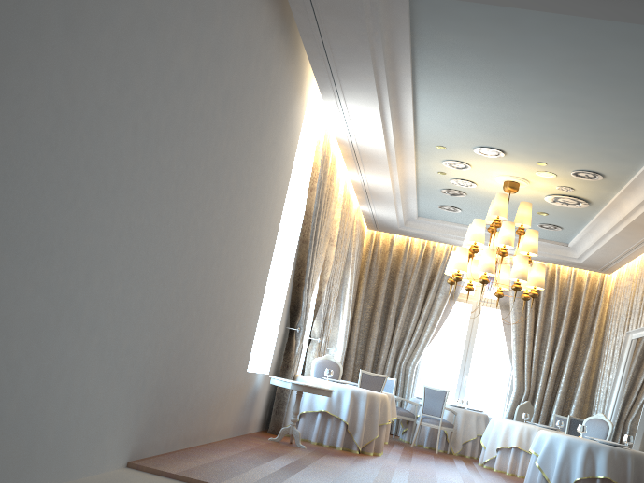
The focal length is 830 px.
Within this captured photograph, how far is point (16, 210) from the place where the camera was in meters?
3.88

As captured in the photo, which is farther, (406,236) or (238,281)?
(406,236)

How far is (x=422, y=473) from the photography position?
10246mm

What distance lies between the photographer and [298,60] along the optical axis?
30.0 feet

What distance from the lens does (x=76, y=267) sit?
4.63 m

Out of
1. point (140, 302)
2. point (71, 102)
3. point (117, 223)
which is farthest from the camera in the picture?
point (140, 302)

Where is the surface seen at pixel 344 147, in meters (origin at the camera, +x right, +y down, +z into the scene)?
(0.31, -1.32, 11.63)

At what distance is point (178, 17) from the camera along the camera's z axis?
5.44 m

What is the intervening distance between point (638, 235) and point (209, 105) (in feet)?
29.2

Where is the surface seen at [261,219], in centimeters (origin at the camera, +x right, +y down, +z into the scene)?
(-65, -24, 882)

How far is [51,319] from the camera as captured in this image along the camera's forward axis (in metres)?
4.45

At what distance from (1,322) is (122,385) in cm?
187

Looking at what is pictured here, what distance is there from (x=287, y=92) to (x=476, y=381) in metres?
16.3

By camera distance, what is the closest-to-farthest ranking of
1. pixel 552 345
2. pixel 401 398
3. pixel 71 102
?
pixel 71 102 < pixel 401 398 < pixel 552 345

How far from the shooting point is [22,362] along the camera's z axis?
4211 mm

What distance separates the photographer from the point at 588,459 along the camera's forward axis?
10098mm

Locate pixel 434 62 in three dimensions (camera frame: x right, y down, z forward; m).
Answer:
(1.16, -1.86, 8.69)

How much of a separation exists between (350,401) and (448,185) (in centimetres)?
431

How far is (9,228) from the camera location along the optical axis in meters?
3.85

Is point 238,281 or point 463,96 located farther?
point 463,96

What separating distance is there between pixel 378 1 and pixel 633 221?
6.81m

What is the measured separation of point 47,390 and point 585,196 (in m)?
9.77

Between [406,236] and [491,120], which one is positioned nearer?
[491,120]
